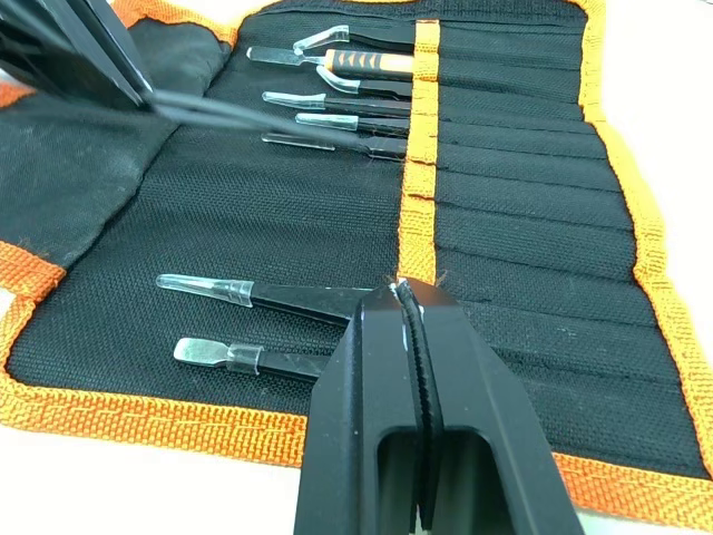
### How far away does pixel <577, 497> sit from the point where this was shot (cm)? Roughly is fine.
8 cm

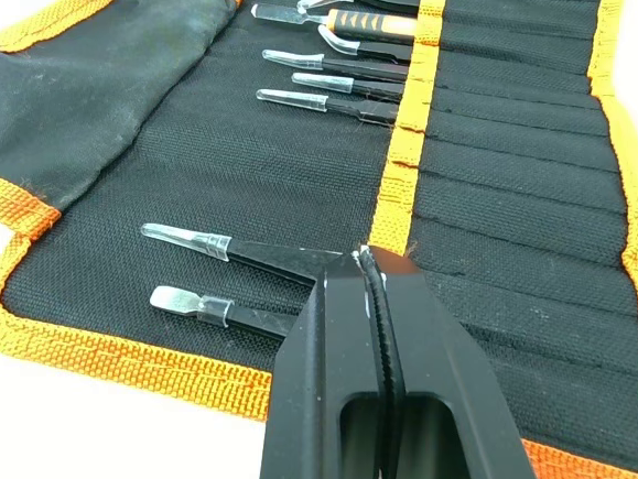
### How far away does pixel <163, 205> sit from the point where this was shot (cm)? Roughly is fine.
13 cm

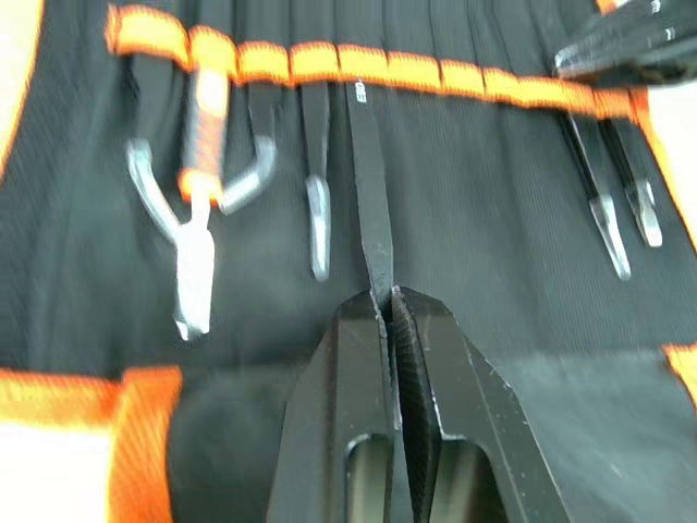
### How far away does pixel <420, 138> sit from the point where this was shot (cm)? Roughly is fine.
13 cm

